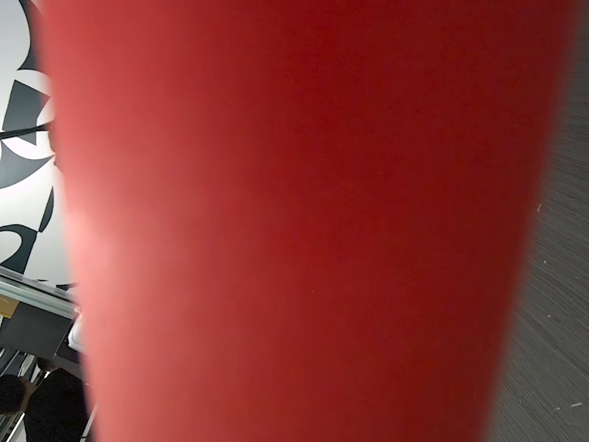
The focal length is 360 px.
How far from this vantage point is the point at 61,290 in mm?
741

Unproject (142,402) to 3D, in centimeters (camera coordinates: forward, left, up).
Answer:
(8.1, 3.5, -3.8)

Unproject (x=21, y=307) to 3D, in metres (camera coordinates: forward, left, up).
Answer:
(0.788, 0.629, -0.184)

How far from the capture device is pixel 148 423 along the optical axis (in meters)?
0.079

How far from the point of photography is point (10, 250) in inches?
27.22

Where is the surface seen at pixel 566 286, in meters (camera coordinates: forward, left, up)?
(0.413, -0.289, -0.063)

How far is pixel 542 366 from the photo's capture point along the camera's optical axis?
1.336ft

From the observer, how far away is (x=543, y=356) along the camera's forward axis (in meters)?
0.411

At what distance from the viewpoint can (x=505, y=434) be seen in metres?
0.419

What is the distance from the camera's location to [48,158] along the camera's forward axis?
0.632 metres

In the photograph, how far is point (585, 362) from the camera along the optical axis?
1.231 ft

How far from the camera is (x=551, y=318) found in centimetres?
41.5
